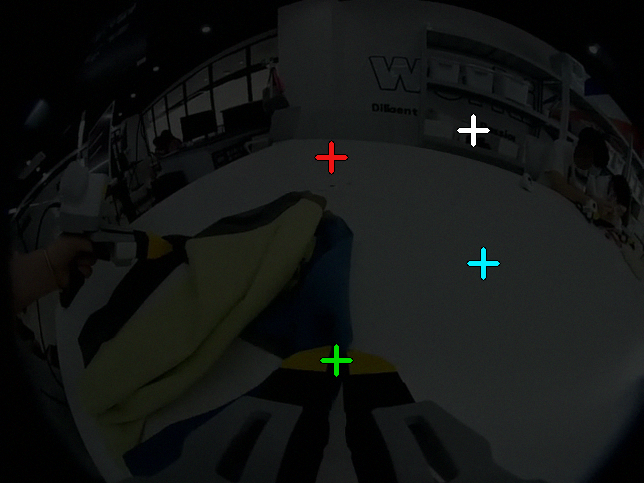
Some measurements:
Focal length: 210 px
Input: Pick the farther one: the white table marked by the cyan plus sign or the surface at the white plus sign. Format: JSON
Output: {"estimate": "surface at the white plus sign"}
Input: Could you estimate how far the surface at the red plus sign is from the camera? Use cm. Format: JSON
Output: {"estimate_cm": 59.6}
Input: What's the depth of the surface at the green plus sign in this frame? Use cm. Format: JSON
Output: {"estimate_cm": 10.2}
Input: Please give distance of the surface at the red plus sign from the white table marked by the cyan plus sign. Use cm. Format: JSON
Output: {"estimate_cm": 52.0}
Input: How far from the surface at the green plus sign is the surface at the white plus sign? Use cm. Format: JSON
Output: {"estimate_cm": 270.1}
